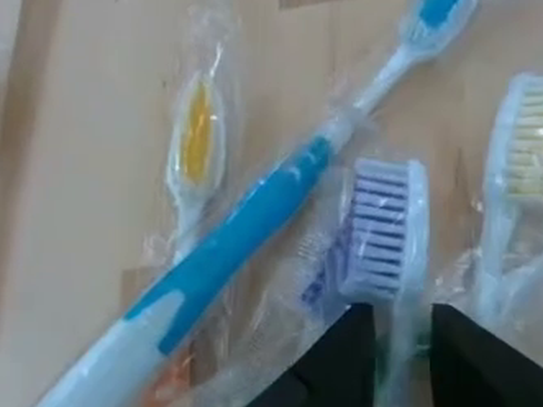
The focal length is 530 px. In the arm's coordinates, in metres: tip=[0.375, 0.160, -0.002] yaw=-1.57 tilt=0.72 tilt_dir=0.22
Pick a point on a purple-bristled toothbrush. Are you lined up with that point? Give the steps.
Purple-bristled toothbrush: pixel (384, 233)
Spot straight below the gripper: (404, 328)
Gap right in the image ≈ -0.003 m
Gap up in the image ≈ 0.020 m
Image right, in the arm's axes = (cos(yaw), sin(yaw)) = (cos(-1.57), sin(-1.57)) = (0.001, -1.000)
Image up, in the arm's axes = (-sin(yaw), cos(yaw)) = (1.000, 0.001)
Move = gap right × image right + gap up × image up = -0.003 × (0.001, -1.000) + 0.020 × (1.000, 0.001) = (0.020, 0.003) m
Goal = tip + move = (0.375, 0.160) + (0.020, 0.003) = (0.395, 0.163) m
Length of the move = √(0.020² + 0.003²) = 0.02022 m
Lined up (within 0.02 m)? 0.02022 ≥ 0.02, so no
